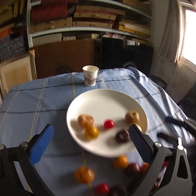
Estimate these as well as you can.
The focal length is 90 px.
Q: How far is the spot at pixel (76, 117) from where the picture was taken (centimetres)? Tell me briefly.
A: It's 27.7 centimeters away.
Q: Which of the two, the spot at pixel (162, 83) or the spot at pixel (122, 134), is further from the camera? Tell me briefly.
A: That's the spot at pixel (162, 83).
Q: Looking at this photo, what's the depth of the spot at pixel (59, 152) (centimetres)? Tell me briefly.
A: Roughly 20.1 centimeters from the viewpoint.
